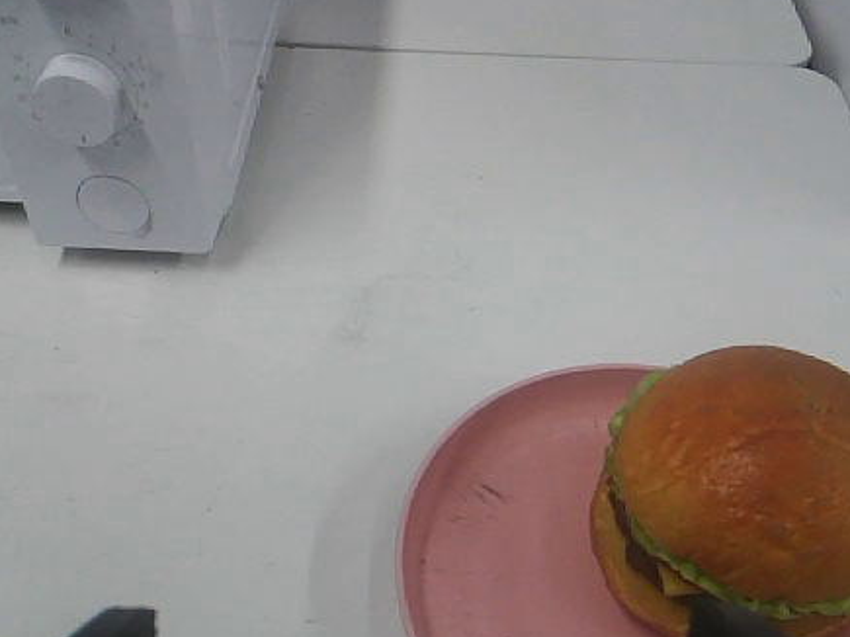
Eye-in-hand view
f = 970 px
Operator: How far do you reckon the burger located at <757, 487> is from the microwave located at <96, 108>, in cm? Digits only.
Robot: 32.3
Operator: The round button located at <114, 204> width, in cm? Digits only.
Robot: 3.6
